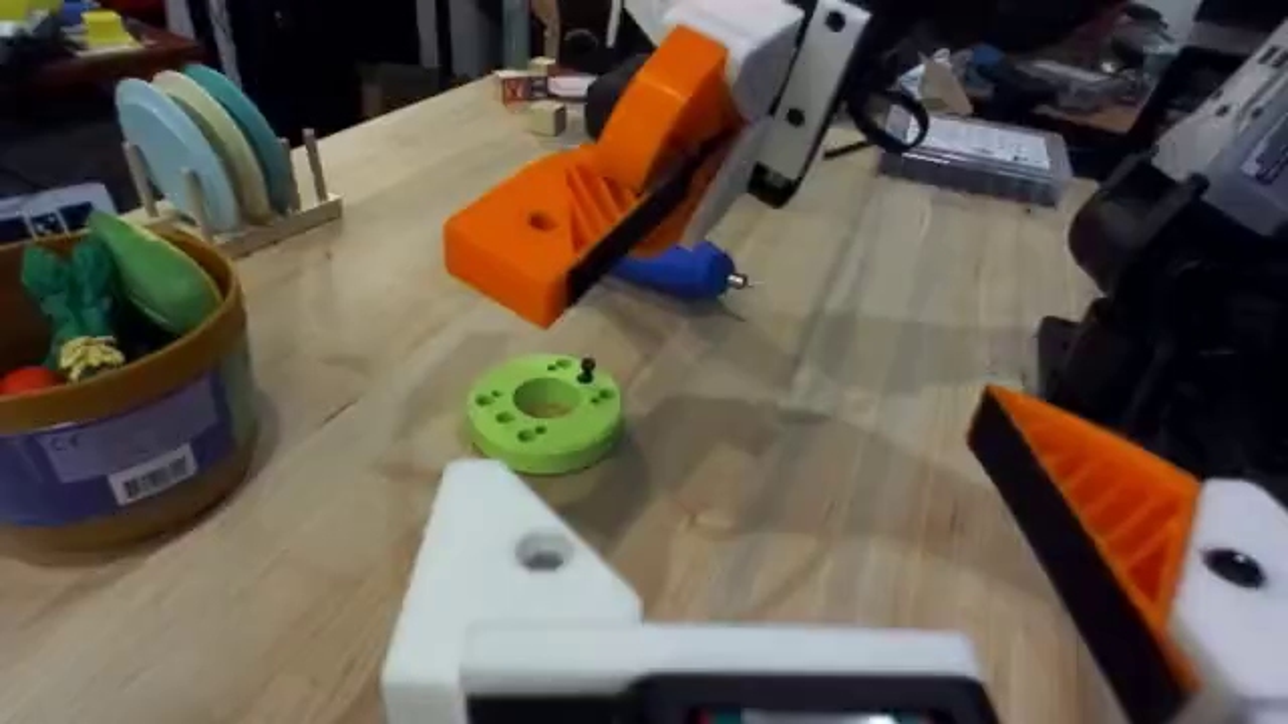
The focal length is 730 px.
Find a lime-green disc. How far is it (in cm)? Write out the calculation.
Location: (544, 409)
Opposite edges: (467, 414), (620, 414)
Apparent span = 620 − 467 = 153 px
Real span ≈ 8.4 cm
Distance from the camera = focal length × real span / apparent span = 730 × 8.4 / 153 = 40.1 cm
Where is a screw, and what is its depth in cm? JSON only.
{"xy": [1232, 564], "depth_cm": 15.3}
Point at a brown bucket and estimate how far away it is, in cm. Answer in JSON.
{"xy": [127, 443], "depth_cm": 29.9}
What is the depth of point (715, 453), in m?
0.419
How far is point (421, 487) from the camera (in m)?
0.378
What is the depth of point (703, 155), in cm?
25.6
